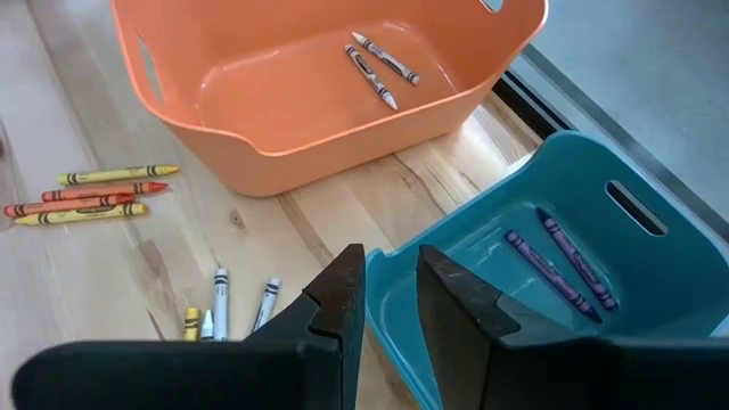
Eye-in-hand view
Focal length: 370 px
(1) What's the left-right separation from the fingertips to the teal bin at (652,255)?
Solution: 18.9cm right
(2) so is the yellow-brown crayon at (194,312) left of the tool tip or what
Solution: yes
(3) Could you tell me the side and height adjustment to line the gripper up with the white crayon at (358,60)?
Solution: 1.6cm left / 5.8cm up
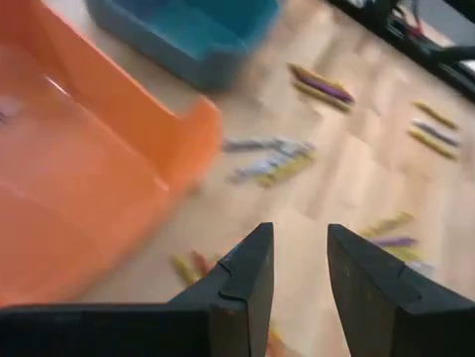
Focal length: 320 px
(4) What's the left-right separation from the fingertips to the orange plastic bin at (79,160)?
Solution: 18.3cm left
(5) so is the teal bin at (198,35) left of the tool tip or what
Solution: yes
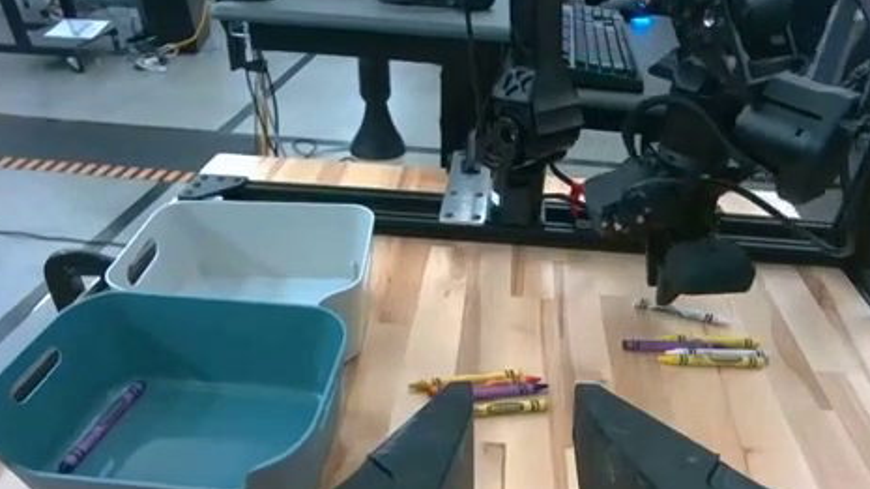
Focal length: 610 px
(6) What's the left-right separation from the fingertips to the teal bin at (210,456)?
Solution: 19.3cm left
(7) so is the purple crayon at (131,394) left of the tool tip or what
Solution: yes
